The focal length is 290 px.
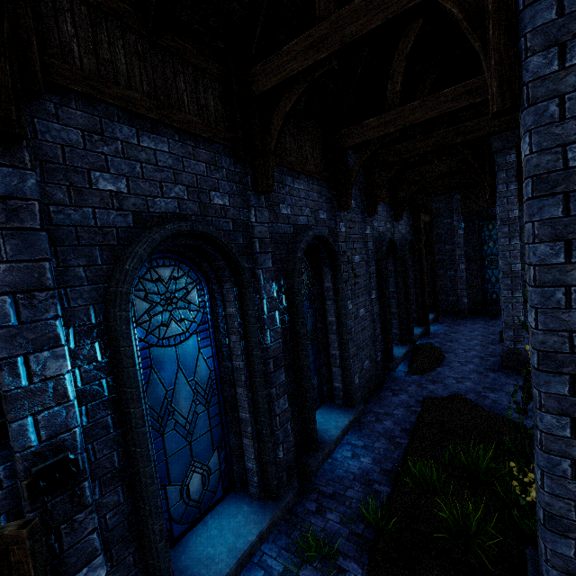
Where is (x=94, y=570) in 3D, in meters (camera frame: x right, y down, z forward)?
(-1.72, 2.52, 2.57)

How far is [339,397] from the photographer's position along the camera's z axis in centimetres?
677

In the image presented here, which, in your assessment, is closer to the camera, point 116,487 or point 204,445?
point 116,487

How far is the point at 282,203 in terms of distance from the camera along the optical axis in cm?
522

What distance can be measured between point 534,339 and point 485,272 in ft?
53.0

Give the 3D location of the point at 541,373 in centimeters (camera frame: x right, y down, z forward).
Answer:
(236, 80, 268)

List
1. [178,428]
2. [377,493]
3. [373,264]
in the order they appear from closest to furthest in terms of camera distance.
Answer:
[178,428] → [377,493] → [373,264]

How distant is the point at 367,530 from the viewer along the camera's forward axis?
4363mm

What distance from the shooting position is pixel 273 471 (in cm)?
428

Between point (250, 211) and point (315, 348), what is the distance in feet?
12.0

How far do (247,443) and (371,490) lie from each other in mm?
2567

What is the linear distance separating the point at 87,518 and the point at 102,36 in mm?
4529

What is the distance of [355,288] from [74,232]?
6.39m

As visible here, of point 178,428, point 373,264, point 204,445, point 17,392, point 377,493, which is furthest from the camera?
point 373,264

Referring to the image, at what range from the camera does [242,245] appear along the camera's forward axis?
14.3 feet

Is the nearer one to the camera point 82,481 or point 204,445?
point 82,481

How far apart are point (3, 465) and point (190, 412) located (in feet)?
6.41

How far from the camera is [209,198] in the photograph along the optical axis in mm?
3879

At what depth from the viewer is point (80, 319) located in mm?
2623

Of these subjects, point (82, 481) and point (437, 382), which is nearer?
point (82, 481)

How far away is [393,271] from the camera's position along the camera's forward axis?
34.7ft

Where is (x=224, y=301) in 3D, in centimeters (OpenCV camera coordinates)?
(-93, 20, 421)

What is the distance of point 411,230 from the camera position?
13.3 meters
